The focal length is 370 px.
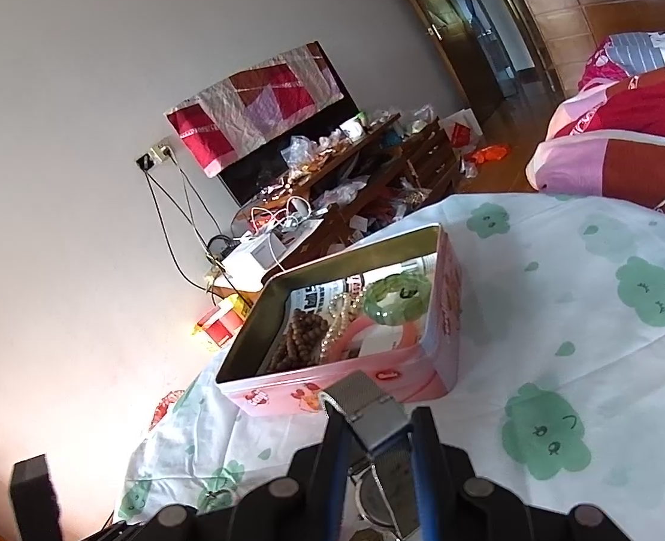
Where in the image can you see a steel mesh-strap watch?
[381,449]

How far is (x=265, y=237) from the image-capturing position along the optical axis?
4.073 ft

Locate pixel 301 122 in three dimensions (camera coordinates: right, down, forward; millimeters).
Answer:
(-162, -726, 1691)

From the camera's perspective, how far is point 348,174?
1.730 m

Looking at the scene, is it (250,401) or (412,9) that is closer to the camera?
(250,401)

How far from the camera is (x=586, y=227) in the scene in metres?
0.250

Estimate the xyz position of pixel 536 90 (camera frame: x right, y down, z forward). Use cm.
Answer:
(208.4, -203.8, 317.1)

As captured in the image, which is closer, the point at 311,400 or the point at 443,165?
the point at 311,400

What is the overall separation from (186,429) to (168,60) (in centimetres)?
174.0

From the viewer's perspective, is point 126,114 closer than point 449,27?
Yes

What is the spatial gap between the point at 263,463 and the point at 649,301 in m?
0.300

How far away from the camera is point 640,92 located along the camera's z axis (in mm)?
467

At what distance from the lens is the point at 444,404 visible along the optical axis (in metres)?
0.213

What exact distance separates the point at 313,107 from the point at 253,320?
162.1 centimetres

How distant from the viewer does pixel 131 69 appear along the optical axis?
1.334 meters

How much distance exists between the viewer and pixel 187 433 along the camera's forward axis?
33.5 cm

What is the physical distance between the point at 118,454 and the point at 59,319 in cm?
63.4

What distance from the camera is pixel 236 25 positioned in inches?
64.41
